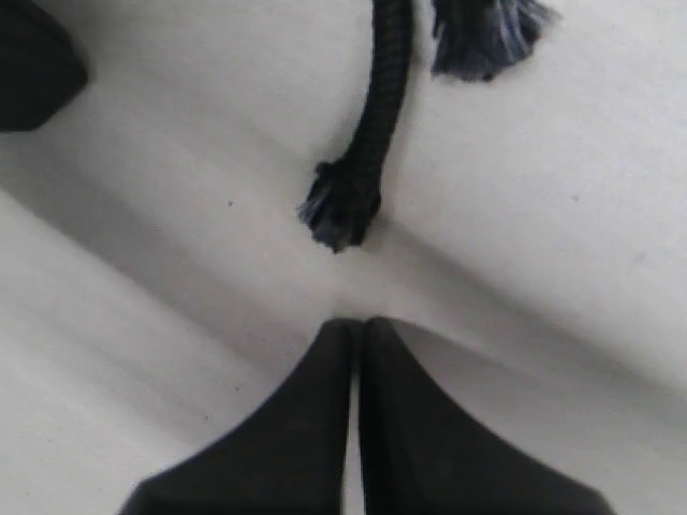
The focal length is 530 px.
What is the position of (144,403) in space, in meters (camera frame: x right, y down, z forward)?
(-0.054, 0.046, 0.145)

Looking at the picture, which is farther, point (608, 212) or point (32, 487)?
point (32, 487)

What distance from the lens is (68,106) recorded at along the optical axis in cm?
12.3

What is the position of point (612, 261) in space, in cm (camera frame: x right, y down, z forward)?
(5.5, 0.5, 10.8)

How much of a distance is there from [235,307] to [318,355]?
0.040 meters

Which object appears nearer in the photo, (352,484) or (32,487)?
(352,484)

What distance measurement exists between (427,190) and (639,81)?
4.3 cm

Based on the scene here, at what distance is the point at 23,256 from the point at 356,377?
9.2 centimetres

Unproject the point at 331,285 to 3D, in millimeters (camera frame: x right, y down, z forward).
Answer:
(-3, 12, 123)

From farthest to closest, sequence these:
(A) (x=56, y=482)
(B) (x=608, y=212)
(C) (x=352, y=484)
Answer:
(A) (x=56, y=482) → (C) (x=352, y=484) → (B) (x=608, y=212)

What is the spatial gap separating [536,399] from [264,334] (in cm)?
6.5

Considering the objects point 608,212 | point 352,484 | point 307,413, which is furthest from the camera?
point 352,484

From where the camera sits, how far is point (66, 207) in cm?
13.2

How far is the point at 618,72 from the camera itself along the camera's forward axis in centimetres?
9.8

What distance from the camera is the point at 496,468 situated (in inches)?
2.44

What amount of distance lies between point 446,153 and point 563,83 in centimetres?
2.5

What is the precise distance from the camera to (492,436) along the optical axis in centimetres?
7.2

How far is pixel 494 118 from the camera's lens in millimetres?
105

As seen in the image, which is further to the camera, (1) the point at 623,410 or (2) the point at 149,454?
(2) the point at 149,454

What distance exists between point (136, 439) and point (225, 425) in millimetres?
28

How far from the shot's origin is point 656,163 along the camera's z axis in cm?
10.1

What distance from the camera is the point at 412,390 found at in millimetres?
85

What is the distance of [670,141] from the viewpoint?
3.93 inches
